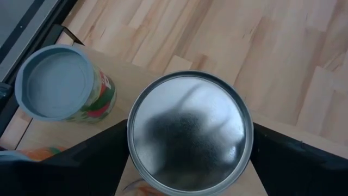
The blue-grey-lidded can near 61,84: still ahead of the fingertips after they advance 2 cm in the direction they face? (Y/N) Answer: Y
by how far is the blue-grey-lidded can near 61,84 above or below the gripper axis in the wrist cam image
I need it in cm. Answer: Up 2 cm
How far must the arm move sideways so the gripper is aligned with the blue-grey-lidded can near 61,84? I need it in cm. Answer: Left 10 cm
